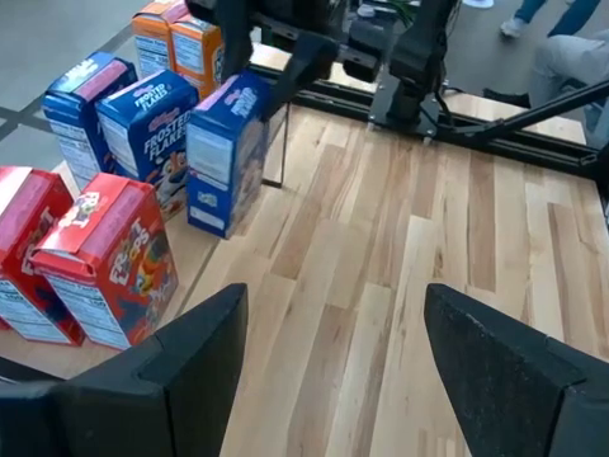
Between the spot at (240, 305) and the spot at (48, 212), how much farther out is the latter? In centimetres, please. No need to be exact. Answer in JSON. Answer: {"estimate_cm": 17}
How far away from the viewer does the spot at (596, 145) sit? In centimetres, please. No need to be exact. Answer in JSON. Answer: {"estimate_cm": 78}
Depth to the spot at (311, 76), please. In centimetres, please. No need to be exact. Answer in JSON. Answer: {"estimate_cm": 35}
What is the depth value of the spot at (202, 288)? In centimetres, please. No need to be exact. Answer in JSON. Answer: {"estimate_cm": 53}
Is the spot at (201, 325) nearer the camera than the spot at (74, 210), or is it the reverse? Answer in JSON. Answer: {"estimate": "spot at (201, 325)"}
